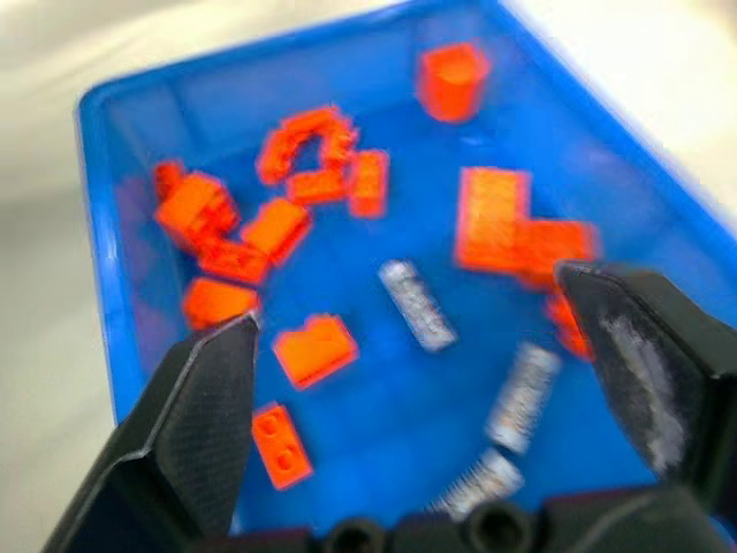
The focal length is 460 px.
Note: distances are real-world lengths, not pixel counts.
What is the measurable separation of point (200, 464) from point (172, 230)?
0.175 meters

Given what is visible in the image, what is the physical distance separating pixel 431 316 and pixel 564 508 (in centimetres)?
16.4

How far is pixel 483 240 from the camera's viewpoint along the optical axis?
0.224 m

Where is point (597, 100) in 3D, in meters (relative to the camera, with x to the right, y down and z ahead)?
(0.104, -0.078, 0.200)

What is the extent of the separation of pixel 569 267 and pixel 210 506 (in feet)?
0.268

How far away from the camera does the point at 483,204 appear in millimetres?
232

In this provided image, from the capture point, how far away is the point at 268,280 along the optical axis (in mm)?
220

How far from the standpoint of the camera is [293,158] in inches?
10.26

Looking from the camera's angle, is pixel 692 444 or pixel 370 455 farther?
pixel 370 455

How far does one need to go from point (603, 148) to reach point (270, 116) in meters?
0.176

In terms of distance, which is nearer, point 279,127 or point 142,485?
point 142,485

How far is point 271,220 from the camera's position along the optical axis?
0.232 m

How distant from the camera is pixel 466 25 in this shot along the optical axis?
0.841ft

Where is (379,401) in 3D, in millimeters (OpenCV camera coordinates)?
(7, 54, 195)

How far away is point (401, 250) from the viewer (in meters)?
0.232

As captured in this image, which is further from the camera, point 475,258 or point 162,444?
point 475,258

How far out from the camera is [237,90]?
0.808ft

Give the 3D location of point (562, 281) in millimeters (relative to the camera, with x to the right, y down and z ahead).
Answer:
(44, 1, 101)

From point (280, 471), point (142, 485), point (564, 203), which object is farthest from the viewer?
point (564, 203)

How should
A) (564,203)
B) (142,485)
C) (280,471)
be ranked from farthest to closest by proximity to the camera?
(564,203)
(280,471)
(142,485)

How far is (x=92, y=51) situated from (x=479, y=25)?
253 millimetres

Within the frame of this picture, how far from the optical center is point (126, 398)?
0.480ft

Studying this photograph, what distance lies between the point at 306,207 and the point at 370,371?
0.096 m
